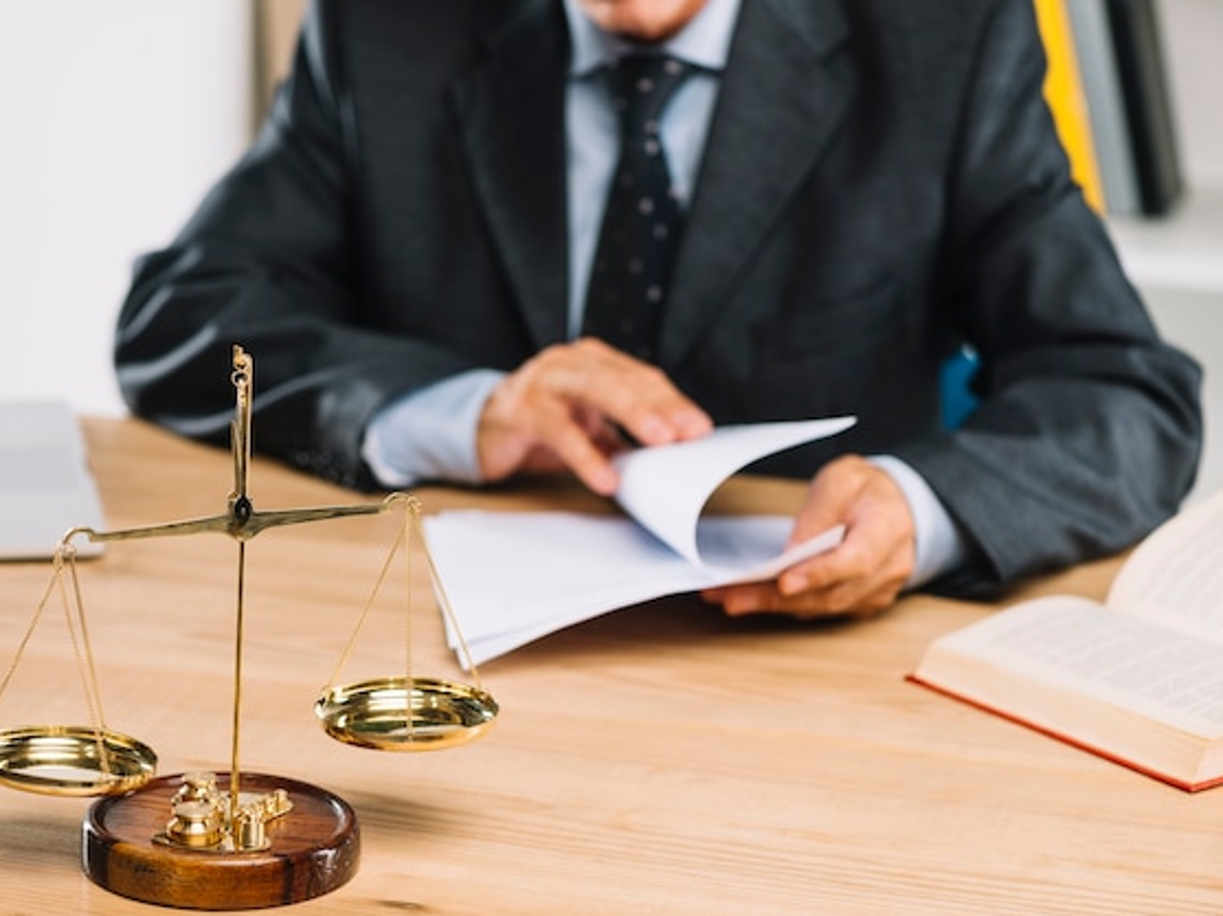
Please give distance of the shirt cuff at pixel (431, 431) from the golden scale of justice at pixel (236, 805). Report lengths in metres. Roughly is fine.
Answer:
roughly 0.7 m
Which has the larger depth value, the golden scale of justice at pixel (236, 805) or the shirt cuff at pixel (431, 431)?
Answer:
the shirt cuff
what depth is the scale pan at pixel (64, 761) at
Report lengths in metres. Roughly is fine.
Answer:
roughly 1.5 m
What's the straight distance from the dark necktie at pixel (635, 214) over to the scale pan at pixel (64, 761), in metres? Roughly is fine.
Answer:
roughly 1.0 m
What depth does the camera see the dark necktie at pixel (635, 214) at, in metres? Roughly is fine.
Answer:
roughly 2.4 m
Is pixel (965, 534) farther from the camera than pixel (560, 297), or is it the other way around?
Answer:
pixel (560, 297)
